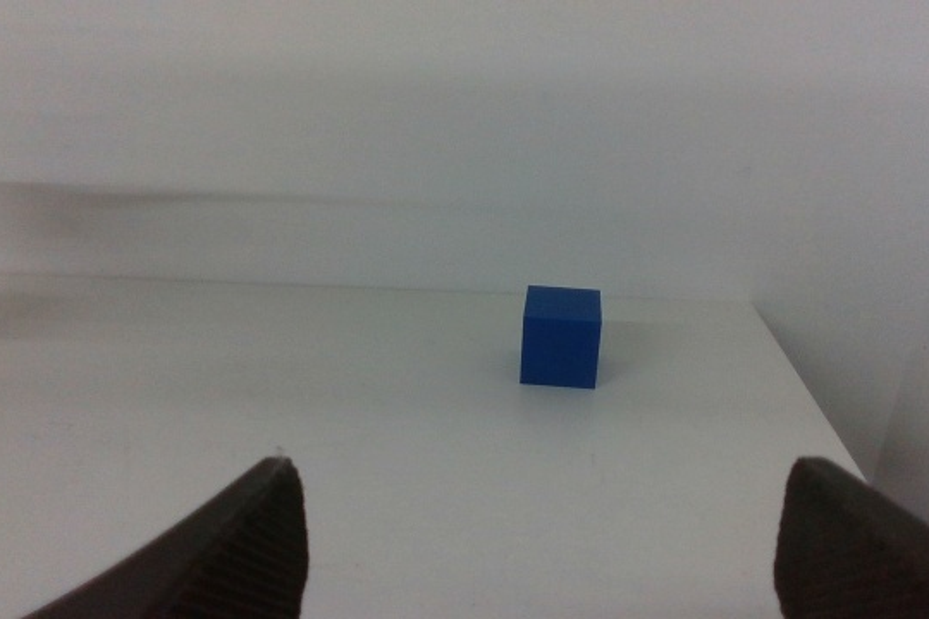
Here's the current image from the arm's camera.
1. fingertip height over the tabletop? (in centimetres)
approximately 18.3 cm
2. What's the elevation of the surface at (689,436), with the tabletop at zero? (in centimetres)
approximately 0.0 cm
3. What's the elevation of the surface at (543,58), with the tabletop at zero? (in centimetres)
approximately 19.2 cm
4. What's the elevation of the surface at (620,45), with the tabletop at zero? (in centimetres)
approximately 20.3 cm
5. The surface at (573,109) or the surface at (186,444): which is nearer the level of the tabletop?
the surface at (186,444)
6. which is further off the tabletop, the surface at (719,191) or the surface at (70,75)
the surface at (70,75)
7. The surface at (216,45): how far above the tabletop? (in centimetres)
approximately 19.1 cm
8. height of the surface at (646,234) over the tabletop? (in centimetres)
approximately 5.8 cm
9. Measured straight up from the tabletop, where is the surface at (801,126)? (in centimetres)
approximately 14.8 cm
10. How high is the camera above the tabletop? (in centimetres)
approximately 26.2 cm
